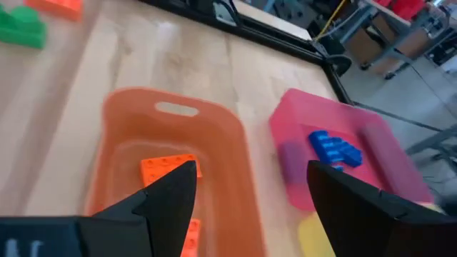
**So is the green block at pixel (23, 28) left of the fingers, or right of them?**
That's left.

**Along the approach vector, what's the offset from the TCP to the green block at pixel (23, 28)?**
19.9 centimeters.

